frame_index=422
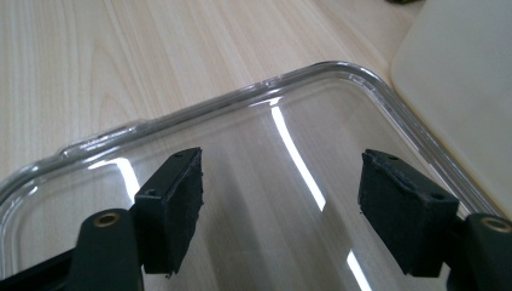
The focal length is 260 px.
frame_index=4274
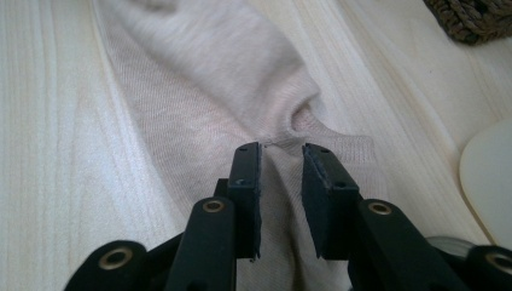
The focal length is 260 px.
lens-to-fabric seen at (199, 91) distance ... 115 millimeters
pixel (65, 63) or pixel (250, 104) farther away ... pixel (65, 63)
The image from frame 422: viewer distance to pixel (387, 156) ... 85 millimeters
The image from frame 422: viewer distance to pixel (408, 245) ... 69 millimeters
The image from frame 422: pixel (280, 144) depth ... 133 millimeters
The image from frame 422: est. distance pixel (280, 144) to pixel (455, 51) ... 84 millimeters
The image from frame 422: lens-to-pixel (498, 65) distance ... 96 millimeters
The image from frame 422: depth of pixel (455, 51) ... 108 millimeters
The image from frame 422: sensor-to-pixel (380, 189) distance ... 81 millimeters
